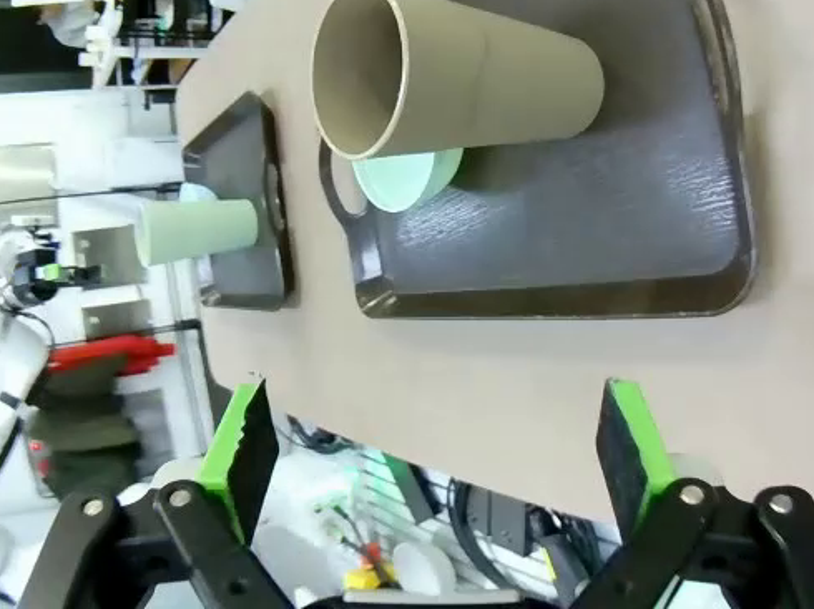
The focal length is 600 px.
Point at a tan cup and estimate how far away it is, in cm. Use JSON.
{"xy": [454, 87], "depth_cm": 26.5}
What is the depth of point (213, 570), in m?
0.075
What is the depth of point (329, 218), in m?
0.646
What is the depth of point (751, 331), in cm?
29.3
